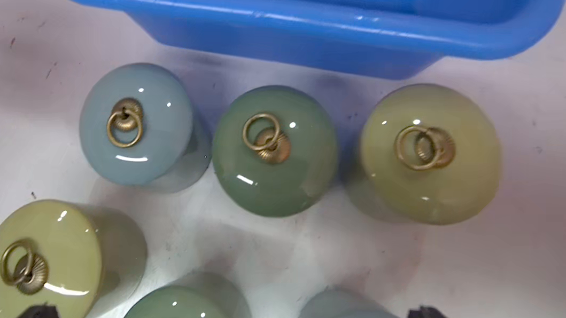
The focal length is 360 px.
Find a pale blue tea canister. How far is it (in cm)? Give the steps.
Position in the image: (143, 132)
Edge pixels: (88, 160), (192, 106)
Size in the image = √((192 − 88)² + (160 − 106)²) = 117 px
Actual size ≈ 7.8 cm
Distance = focal length × actual size / size in the image = 360 × 7.8 / 117 = 24.0 cm
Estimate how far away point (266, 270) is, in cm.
29.0
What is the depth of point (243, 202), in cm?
22.6
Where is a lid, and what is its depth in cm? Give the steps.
Position in the image: (274, 141)
Edge pixels: (212, 151), (337, 151)
Size in the image = 337 − 212 = 125 px
Actual size ≈ 7.9 cm
Distance = focal length × actual size / size in the image = 360 × 7.9 / 125 = 22.8 cm
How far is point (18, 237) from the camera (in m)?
0.228
